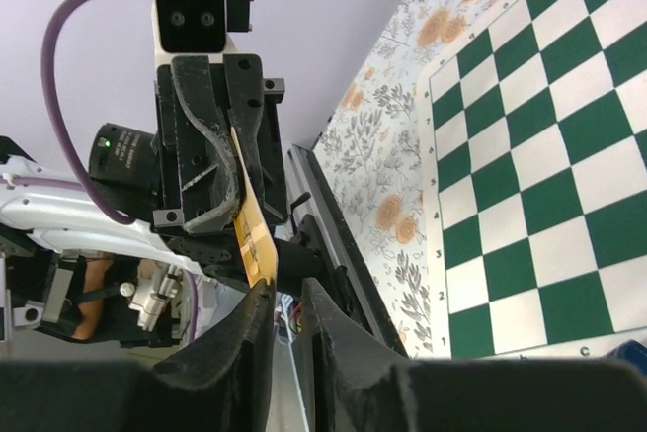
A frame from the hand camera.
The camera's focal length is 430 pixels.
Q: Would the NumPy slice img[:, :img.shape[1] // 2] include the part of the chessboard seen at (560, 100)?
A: no
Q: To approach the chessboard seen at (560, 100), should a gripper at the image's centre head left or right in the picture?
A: right
